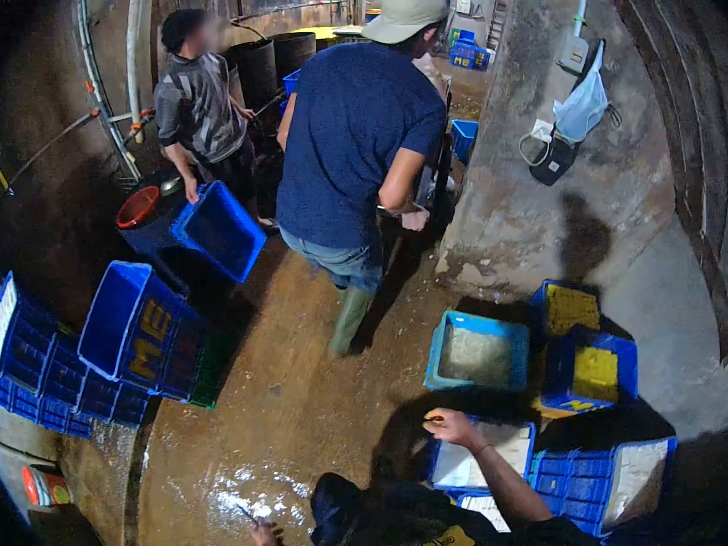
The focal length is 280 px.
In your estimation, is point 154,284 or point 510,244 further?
point 510,244

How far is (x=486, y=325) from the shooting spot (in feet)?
4.375

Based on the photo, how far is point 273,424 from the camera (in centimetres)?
122.9

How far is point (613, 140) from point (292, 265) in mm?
1863

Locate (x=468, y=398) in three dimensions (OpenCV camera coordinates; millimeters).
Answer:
(539, 661, 1293)

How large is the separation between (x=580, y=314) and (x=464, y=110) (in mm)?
2866

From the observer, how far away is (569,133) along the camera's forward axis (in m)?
0.714

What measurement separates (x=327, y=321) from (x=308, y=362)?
0.862ft

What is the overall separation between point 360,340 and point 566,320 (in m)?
1.166

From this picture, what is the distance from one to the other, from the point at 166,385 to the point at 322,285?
1.074 metres

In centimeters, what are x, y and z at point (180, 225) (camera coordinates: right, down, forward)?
(-84.3, -21.5, 107.2)

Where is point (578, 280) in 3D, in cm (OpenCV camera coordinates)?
(123.0, 4.1, 127.1)

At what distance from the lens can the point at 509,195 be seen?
1.064 meters

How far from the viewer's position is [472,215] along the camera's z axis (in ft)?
4.041

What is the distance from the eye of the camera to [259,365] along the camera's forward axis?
140.1 cm

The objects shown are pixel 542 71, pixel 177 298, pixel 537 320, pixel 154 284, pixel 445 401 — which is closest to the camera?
pixel 542 71

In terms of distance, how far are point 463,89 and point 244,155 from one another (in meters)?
4.347

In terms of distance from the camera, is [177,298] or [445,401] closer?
[177,298]

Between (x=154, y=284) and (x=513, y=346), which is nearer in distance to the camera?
(x=154, y=284)

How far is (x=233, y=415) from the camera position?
48.02 inches

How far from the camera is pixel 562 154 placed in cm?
80.8

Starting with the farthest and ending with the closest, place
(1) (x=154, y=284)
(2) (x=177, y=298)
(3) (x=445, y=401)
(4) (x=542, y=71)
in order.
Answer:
(3) (x=445, y=401) > (2) (x=177, y=298) > (1) (x=154, y=284) > (4) (x=542, y=71)

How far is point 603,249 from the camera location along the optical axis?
104.7 cm
